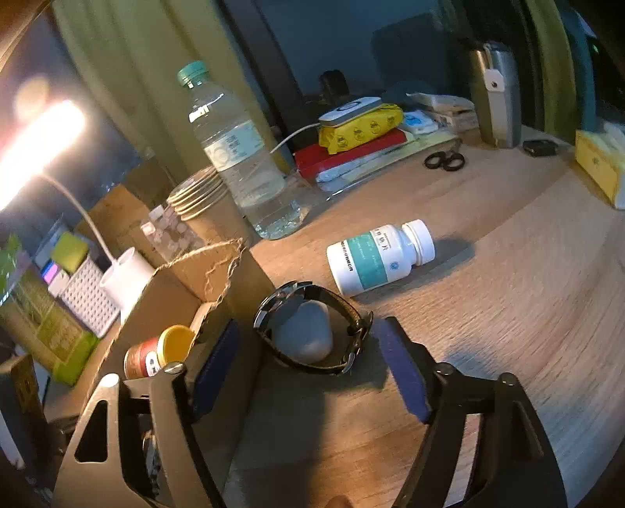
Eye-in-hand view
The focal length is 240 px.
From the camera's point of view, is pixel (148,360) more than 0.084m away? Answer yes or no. Yes
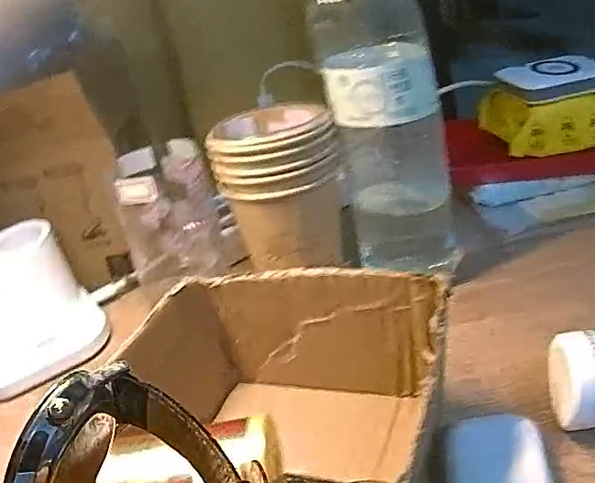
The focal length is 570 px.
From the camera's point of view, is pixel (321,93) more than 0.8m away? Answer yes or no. No
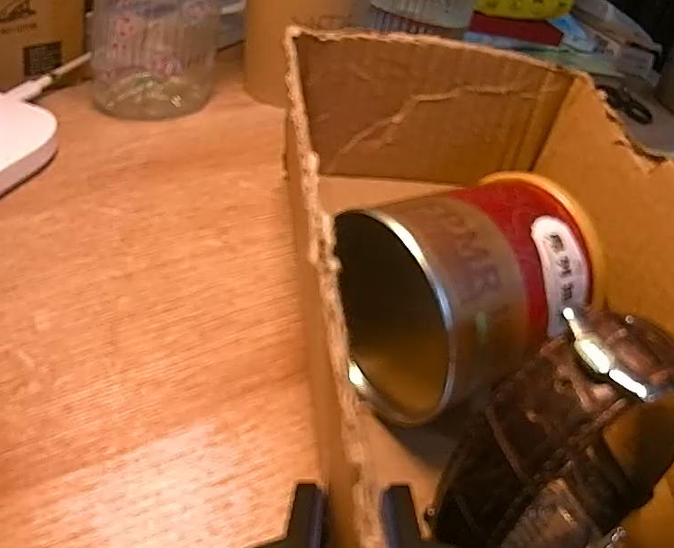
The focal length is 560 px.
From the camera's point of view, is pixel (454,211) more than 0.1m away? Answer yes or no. Yes
